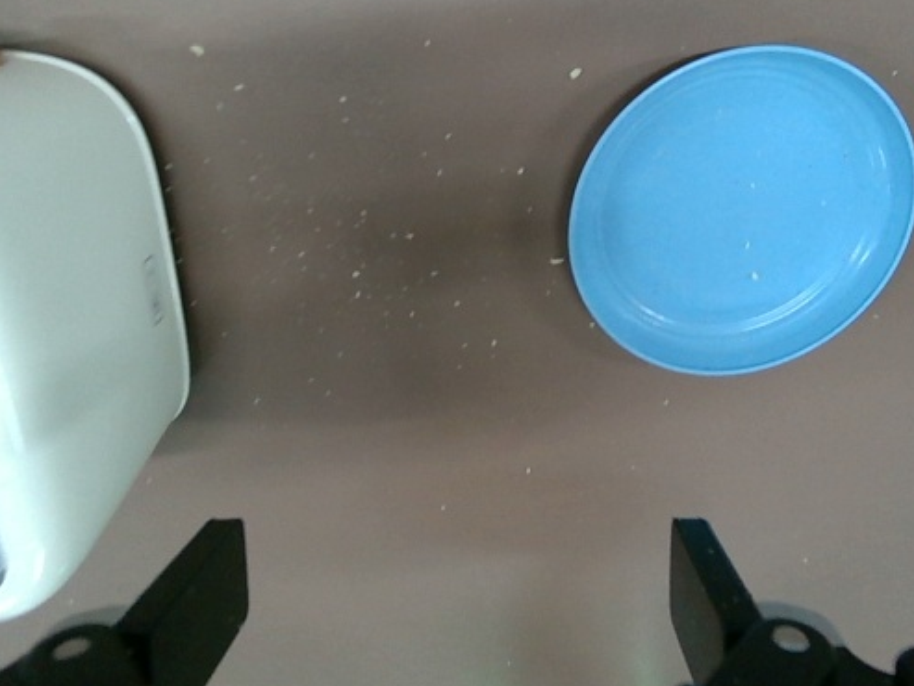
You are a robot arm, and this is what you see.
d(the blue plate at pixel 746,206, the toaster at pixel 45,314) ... 35.6 cm
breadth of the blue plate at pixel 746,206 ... 19.8 cm
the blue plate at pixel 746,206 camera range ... 41.9 cm
